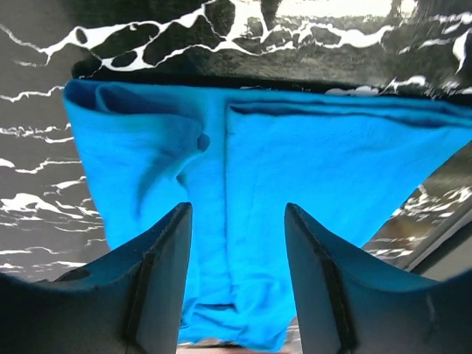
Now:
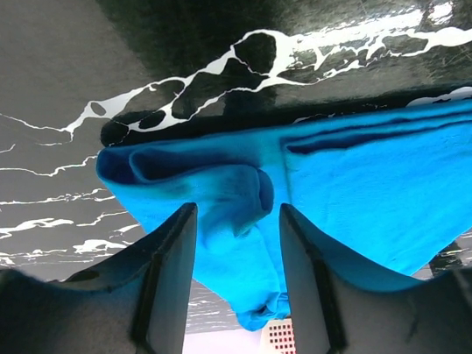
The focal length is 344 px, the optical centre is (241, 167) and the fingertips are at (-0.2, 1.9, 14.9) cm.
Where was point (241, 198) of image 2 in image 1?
[182, 153]
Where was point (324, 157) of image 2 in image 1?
[258, 122]
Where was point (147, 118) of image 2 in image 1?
[120, 56]
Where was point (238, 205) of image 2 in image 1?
[179, 160]
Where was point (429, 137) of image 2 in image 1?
[339, 121]
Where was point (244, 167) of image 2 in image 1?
[191, 121]
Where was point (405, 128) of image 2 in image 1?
[322, 109]
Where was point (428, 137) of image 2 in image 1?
[338, 121]
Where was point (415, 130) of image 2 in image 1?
[329, 112]
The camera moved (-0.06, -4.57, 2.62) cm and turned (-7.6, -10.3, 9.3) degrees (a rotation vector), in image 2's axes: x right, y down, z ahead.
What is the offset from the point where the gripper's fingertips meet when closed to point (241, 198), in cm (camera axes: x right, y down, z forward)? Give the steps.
In image 1: (182, 153)
Lens distortion: small
Corrected for the turn = (182, 153) rotated by (7.6, 10.3, -9.3) degrees = (239, 112)
Disparity in y = 112 - 198 = -86 px
Pixels from centre = 112 - 167 = -55 px
Depth = (focal length * move down - pixels from centre * move ahead) / disparity = (344 * (-4.57) - (-55) * 2.62) / (-86) = (-1572.08 - (-144.1)) / (-86) = -1427.98 / (-86) = 16.6 cm
Right of the camera = (x - centre x) * depth / focal length = (241 - 241) * 16.6 / 344 = 0.0 cm
Down from the camera = (y - centre y) * depth / focal length = (198 - 167) * 16.6 / 344 = 1.5 cm
Offset = (right, down, depth) - fingertips = (0.0, 1.5, 16.6) - (-0.2, 1.9, 14.9) = (0.2, -0.4, 1.7) cm
Between the fingers? maybe
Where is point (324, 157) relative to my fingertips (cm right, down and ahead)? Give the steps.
In image 1: (258, 122)
Lens distortion: small
Corrected for the turn = (258, 122) rotated by (7.6, 10.3, -9.3) degrees = (311, 65)
Disparity in y = 65 - 157 = -92 px
Pixels from centre = 65 - 167 = -102 px
Depth = (focal length * move down - pixels from centre * move ahead) / disparity = (344 * (-4.57) - (-102) * 2.62) / (-92) = (-1572.08 - (-267.24)) / (-92) = -1304.84 / (-92) = 14.2 cm
Right of the camera = (x - centre x) * depth / focal length = (324 - 241) * 14.2 / 344 = 3.4 cm
Down from the camera = (y - centre y) * depth / focal length = (157 - 167) * 14.2 / 344 = -0.4 cm
Offset = (right, down, depth) - fingertips = (3.4, -0.4, 14.2) - (-0.2, 1.9, 14.9) = (3.6, -2.3, -0.7) cm
Between the fingers? no
